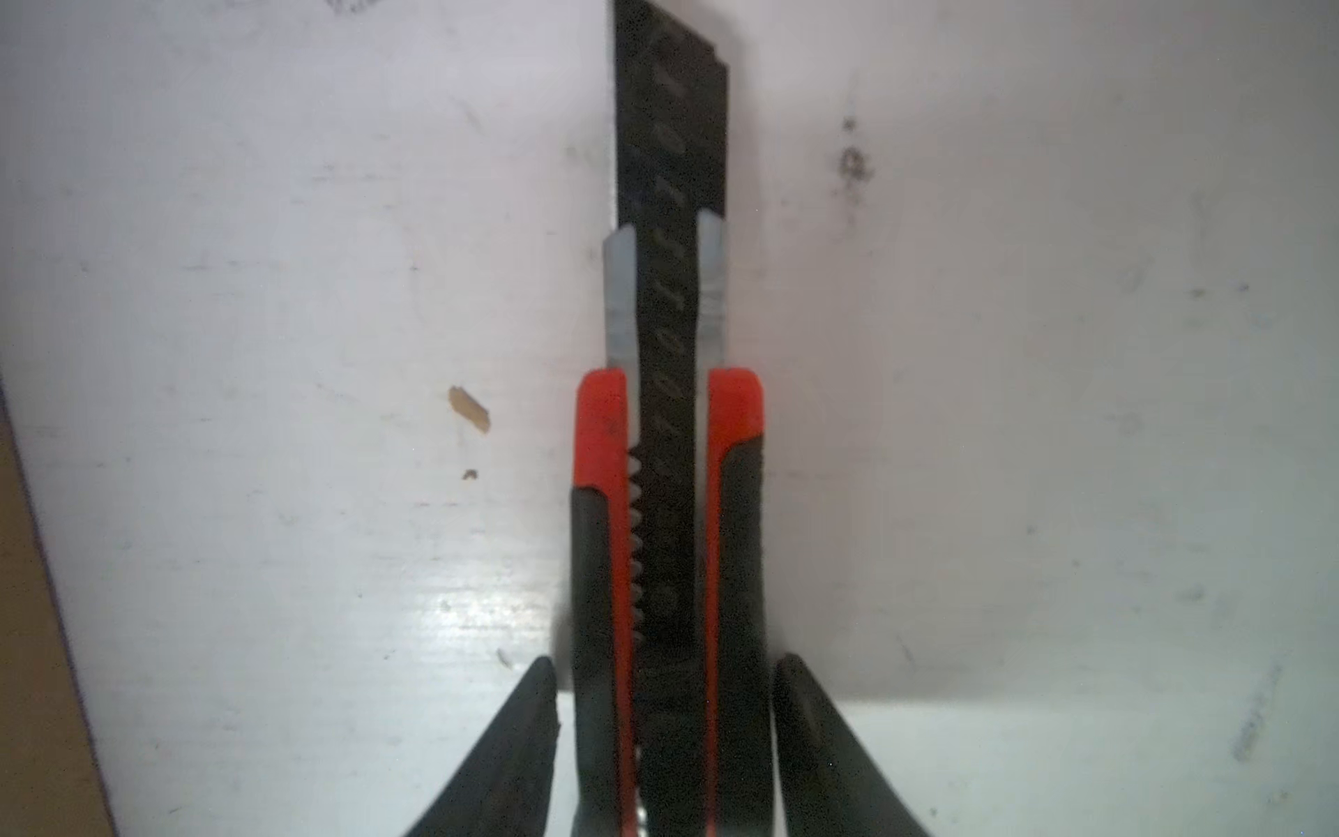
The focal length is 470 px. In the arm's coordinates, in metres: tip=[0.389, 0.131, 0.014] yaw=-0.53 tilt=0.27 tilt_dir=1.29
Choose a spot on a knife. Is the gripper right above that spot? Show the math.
Knife: at (667, 508)
Going straight down, the gripper lands at: (662, 680)
Offset right in the picture ~ 0.002 m
Offset up in the picture ~ 0.038 m
Picture right, in the arm's axes = (cos(yaw), sin(yaw)) = (cos(-0.53), sin(-0.53)) = (0.863, -0.506)
Picture up, in the arm's axes = (-sin(yaw), cos(yaw)) = (0.506, 0.863)
Move = offset right * picture right + offset up * picture up = 0.002 * (0.863, -0.506) + 0.038 * (0.506, 0.863) = (0.021, 0.032) m
New position = tip + move = (0.389, 0.131) + (0.021, 0.032) = (0.410, 0.163) m
Distance to move = sqrt(0.021**2 + 0.032**2) = 0.038 m
Lined up (within 0.02 m)? 0.038 >= 0.02, so no
